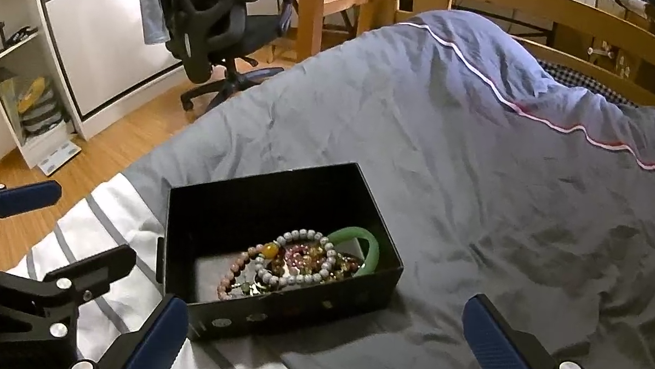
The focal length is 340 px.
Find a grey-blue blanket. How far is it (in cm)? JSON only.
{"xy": [615, 240], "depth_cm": 26.9}
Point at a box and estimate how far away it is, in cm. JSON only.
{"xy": [222, 218], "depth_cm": 31.3}
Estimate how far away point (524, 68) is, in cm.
49.1
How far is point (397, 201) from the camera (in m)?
0.358
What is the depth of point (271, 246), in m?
0.303
